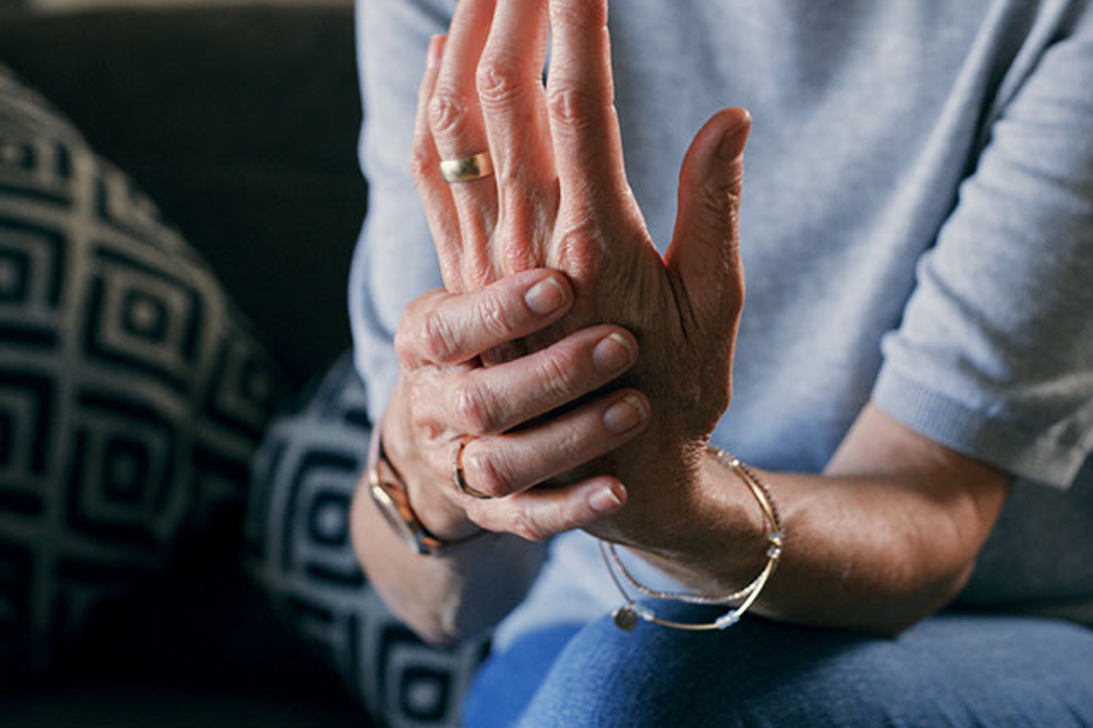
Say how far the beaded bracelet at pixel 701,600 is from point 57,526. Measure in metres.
About 0.404 metres apart.
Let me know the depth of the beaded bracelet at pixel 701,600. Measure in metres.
It's 0.640 metres away.
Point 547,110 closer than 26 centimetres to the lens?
No
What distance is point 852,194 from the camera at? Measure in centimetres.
About 72.7 centimetres from the camera.
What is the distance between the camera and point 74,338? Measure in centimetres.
The depth is 93.8 centimetres.
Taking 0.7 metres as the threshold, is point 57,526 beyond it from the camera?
Yes
